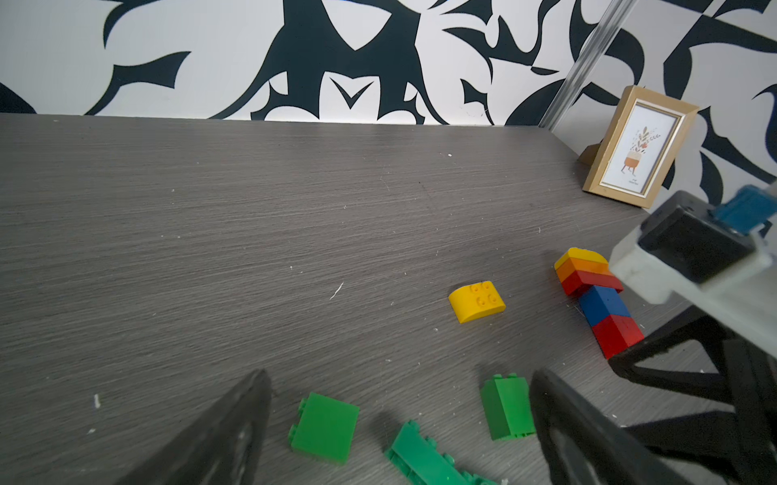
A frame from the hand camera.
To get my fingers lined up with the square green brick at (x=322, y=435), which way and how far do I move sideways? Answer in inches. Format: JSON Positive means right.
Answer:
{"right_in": -2.0}
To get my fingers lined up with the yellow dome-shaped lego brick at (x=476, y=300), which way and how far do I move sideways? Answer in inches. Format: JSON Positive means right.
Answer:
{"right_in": 3.6}
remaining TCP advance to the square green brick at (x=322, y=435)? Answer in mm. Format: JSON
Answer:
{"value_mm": 44}
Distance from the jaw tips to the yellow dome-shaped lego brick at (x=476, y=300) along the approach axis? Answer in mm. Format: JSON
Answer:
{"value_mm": 179}
